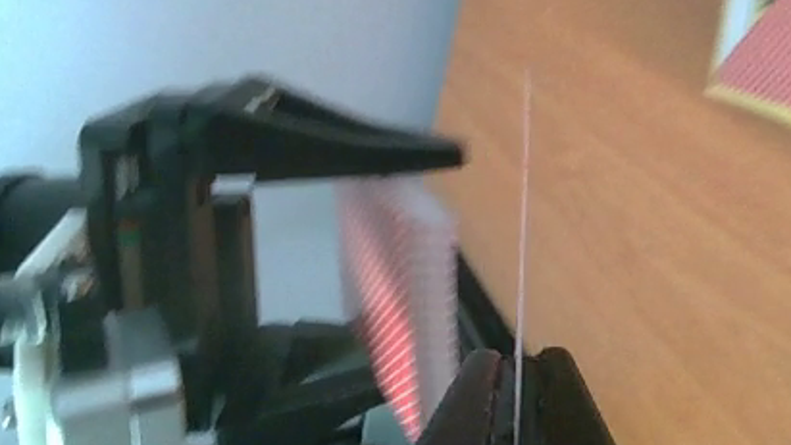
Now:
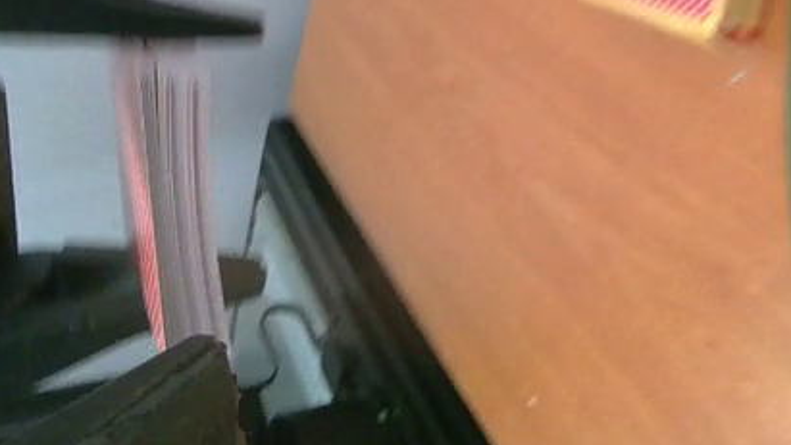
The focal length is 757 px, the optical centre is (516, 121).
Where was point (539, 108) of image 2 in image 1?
[667, 193]
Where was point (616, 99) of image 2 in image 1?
[742, 185]
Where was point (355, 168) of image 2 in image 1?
[487, 246]
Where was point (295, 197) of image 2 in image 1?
hidden
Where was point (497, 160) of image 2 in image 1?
[627, 241]
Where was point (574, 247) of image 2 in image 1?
[706, 325]
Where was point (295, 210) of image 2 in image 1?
hidden
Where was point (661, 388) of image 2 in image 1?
out of view
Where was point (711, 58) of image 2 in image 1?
out of view
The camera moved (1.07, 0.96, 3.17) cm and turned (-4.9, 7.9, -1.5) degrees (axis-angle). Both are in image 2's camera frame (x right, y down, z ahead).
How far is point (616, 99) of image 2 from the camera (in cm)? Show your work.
In image 1: (742, 185)
Lens distortion: small
With the camera's turn undone = (742, 185) rotated by (4.9, -7.9, 1.5) degrees = (631, 123)
Disparity in y = 123 - 99 = 24 px
Pixels from centre = 123 - 121 = 2 px
Depth = (focal length * move down - pixels from centre * move ahead) / disparity = (757 * 0.96 - 2 * 3.17) / 24 = (726.72 - 6.34) / 24 = 720.38 / 24 = 30.0 cm
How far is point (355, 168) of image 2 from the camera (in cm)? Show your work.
In image 1: (487, 246)
Lens distortion: small
With the camera's turn undone = (487, 246) rotated by (4.9, -7.9, 1.5) degrees = (380, 179)
Disparity in x = 380 - 355 = 25 px
Pixels from centre = 380 - 516 = -136 px
Depth = (focal length * move right - pixels from centre * move ahead) / disparity = (757 * 1.07 - (-136) * 3.17) / 25 = (809.99 - (-431.12)) / 25 = 1241.11 / 25 = 49.6 cm
